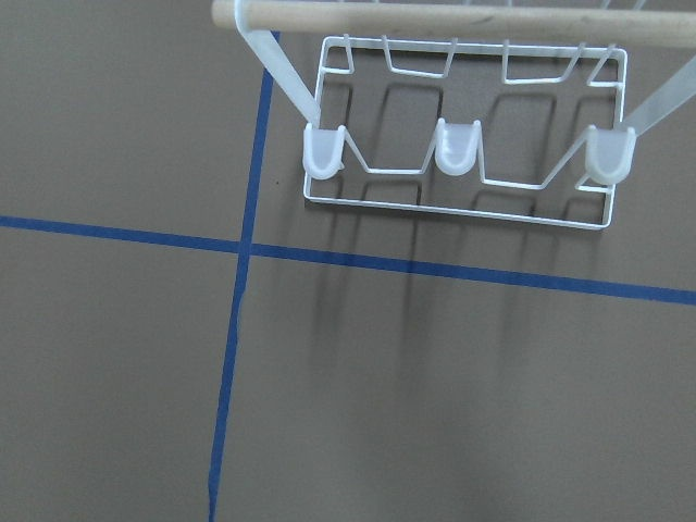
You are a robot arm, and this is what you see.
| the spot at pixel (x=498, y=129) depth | 15.1 inches. |
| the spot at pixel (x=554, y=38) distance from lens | 8.6 inches. |
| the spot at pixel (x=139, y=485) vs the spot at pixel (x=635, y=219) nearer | The spot at pixel (x=635, y=219). |
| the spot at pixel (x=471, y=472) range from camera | 14.8 inches. |
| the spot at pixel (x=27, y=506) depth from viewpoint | 17.3 inches. |
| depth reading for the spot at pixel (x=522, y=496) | 14.5 inches. |
